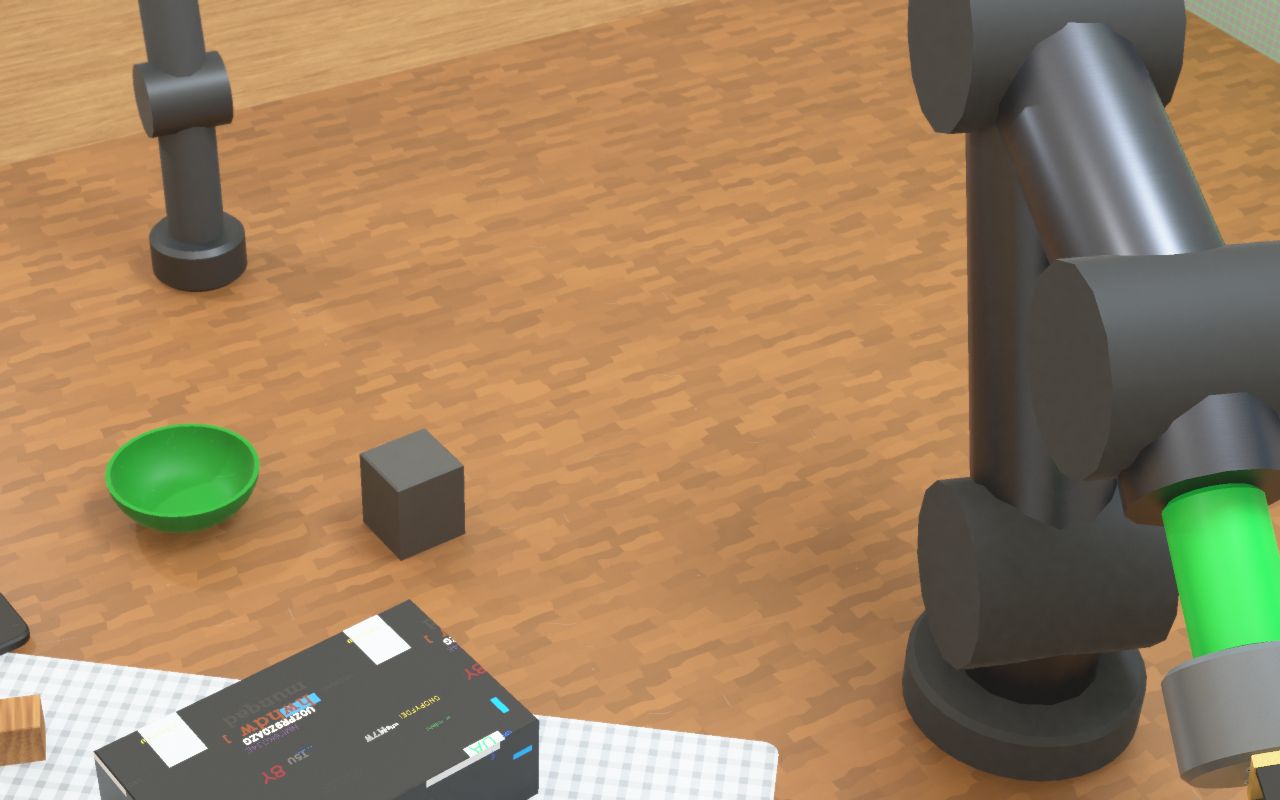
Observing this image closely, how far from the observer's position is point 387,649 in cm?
121.5

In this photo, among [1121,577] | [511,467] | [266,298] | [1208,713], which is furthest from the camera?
[266,298]

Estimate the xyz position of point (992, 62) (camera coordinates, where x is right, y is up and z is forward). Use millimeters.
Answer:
(178, 170, 1098)

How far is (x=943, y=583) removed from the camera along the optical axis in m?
1.218

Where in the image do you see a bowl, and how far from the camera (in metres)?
(183, 477), 1.418 metres

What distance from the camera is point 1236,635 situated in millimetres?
968

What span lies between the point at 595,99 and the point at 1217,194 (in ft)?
1.717

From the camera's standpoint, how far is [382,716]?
1173 millimetres

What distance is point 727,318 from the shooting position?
1.598 meters

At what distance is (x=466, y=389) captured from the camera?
1515 millimetres

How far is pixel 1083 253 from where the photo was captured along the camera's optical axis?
1045 millimetres

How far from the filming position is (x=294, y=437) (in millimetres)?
1464

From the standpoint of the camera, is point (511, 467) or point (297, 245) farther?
point (297, 245)

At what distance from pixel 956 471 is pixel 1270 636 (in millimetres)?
500

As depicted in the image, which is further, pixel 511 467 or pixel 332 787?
pixel 511 467

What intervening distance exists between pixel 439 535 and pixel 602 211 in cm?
42.4

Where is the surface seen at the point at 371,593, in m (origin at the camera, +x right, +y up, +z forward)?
(-0.165, -0.119, 1.340)

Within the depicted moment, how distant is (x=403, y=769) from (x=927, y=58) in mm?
468
